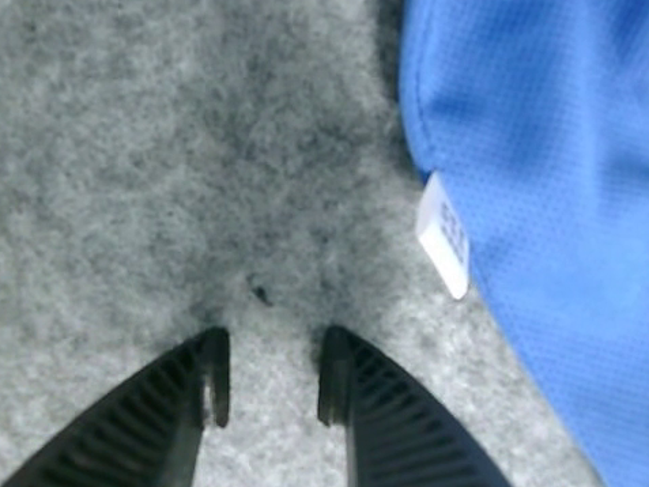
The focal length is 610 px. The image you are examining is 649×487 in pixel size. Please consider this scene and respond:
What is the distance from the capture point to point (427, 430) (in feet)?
0.313

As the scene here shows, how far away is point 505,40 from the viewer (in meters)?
0.112

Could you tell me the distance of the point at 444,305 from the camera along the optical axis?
0.121 meters

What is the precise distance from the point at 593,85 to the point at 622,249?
0.031m

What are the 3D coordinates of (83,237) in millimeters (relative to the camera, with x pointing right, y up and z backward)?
(-45, 1, -114)

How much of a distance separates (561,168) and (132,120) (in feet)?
0.257

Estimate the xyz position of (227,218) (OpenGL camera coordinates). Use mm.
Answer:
(-18, 5, -115)

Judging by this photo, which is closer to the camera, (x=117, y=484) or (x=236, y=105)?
(x=117, y=484)

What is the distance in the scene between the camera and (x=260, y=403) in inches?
4.77

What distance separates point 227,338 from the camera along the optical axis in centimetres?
11.7

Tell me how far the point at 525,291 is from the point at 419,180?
1.15 inches

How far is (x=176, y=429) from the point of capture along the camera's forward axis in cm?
9.3

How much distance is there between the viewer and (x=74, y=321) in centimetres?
11.6

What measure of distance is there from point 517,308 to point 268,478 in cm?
5.9

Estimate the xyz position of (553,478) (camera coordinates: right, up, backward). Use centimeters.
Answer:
(4.6, -4.8, -12.8)

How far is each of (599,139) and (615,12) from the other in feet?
0.075

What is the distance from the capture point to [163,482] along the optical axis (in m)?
0.087

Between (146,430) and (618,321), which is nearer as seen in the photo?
(146,430)

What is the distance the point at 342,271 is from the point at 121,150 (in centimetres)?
4.7

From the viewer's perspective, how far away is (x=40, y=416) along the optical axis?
0.388ft
